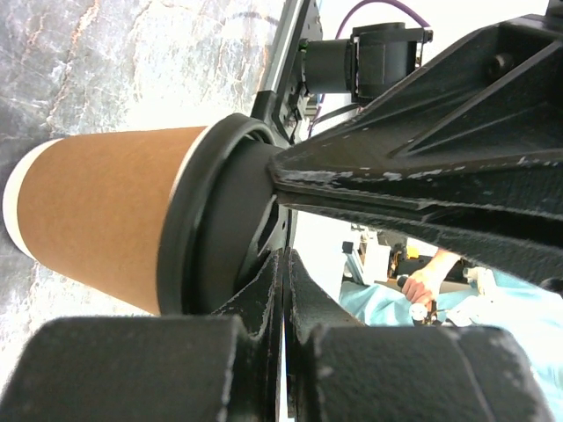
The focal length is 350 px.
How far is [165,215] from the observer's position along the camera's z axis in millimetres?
96

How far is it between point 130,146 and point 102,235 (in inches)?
1.25

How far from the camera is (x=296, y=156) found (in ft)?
0.340

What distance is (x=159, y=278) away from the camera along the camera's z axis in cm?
9.7

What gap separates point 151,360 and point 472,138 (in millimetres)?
90

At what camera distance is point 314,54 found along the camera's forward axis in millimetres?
405

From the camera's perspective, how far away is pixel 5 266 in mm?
145

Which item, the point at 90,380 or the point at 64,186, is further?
the point at 64,186

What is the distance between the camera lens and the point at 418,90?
0.347 ft

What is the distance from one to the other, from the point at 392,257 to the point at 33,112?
3.395 feet

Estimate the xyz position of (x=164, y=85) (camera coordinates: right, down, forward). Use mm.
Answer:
(-79, -82, 221)

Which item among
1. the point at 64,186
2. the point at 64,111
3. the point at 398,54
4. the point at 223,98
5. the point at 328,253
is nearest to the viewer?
the point at 64,186

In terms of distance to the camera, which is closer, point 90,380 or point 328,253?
point 90,380

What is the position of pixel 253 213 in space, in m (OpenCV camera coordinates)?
(-0.010, 0.000, 0.102)

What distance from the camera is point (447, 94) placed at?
107mm

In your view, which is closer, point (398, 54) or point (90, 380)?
point (90, 380)

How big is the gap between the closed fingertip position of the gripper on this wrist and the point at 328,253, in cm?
56.3

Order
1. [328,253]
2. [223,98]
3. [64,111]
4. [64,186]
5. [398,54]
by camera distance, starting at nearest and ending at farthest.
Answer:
[64,186] → [64,111] → [223,98] → [398,54] → [328,253]

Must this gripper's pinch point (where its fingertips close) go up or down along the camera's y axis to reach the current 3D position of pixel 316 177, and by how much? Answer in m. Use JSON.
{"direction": "up", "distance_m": 0.028}

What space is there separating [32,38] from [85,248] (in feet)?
0.332

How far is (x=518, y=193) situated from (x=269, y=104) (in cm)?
32.6

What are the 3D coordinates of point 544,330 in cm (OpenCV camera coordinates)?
(67.1, 30.8, 88.9)

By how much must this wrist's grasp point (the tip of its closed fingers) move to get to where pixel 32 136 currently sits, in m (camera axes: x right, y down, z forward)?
(-0.110, -0.052, 0.000)

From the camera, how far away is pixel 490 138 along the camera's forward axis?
0.087 m

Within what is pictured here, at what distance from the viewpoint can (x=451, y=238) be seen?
0.088m

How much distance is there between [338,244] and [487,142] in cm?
69.8

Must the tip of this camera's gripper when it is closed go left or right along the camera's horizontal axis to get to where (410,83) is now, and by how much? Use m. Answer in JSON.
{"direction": "right", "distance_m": 0.039}
